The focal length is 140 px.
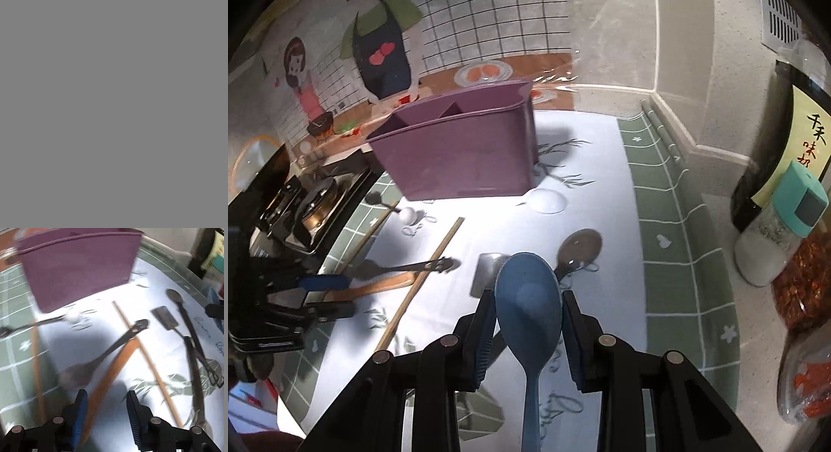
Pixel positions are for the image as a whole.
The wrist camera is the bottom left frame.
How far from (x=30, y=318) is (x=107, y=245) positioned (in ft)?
0.492

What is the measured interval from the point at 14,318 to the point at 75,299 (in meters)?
0.101

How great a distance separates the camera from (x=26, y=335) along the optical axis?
16.2 cm

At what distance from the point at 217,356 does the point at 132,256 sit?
212mm

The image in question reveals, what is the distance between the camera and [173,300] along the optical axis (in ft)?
0.795

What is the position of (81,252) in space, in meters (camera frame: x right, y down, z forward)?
(-0.036, -0.108, 0.144)

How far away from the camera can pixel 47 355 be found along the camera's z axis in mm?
152

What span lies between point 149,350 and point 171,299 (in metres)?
0.133

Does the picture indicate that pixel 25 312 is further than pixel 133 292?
No

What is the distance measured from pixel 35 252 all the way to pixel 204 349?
10.08 inches

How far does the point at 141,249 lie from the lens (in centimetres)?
37.7

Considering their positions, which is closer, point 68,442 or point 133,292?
point 68,442

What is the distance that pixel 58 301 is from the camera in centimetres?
18.4

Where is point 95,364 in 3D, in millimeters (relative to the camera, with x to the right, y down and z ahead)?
(-18, 27, 153)

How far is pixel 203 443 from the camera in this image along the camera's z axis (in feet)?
0.152

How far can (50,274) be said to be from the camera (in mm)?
144

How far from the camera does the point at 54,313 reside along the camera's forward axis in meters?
0.191

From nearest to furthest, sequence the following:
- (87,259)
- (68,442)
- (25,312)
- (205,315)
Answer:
(68,442) < (87,259) < (25,312) < (205,315)

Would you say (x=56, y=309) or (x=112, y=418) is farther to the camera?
(x=56, y=309)

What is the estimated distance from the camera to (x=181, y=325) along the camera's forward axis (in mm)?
205

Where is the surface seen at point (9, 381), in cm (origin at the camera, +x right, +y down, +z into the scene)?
(-11.5, 4.4, 12.3)

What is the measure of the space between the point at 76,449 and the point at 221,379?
0.213m

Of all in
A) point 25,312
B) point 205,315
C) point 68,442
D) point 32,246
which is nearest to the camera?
point 68,442
